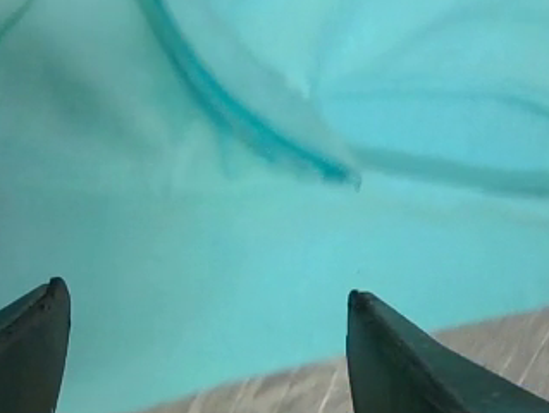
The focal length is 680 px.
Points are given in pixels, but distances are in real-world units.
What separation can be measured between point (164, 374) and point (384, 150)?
0.182 m

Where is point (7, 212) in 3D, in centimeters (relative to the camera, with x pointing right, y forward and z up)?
(-9.4, 23.3, -0.2)

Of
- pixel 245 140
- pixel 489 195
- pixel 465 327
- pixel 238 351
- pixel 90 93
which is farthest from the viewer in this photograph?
pixel 465 327

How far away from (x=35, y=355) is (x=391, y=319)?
0.066 m

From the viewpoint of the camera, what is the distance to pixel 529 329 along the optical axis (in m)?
0.608

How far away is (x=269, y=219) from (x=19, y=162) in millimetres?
135

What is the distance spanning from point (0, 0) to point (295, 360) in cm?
24.6

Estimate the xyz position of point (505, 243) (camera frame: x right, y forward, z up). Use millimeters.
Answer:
(166, 497, -27)

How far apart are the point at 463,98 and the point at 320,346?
0.607 feet

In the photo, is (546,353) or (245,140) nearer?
(245,140)

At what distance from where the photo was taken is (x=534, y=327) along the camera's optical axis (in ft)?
2.019

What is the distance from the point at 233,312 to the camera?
338 millimetres

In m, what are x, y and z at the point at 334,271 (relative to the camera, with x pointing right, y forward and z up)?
(0.034, 0.389, -0.037)

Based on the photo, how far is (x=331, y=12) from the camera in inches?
13.08

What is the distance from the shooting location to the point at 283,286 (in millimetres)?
360

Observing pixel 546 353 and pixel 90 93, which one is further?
pixel 546 353

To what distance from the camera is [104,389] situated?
0.287m

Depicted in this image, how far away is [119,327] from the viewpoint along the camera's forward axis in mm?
282

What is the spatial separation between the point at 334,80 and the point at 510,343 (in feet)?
1.147

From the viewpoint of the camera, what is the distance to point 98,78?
0.826 feet

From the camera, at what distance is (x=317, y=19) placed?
1.073 ft

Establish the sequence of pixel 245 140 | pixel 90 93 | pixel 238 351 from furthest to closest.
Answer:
pixel 238 351 → pixel 245 140 → pixel 90 93

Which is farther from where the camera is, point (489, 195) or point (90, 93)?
point (489, 195)
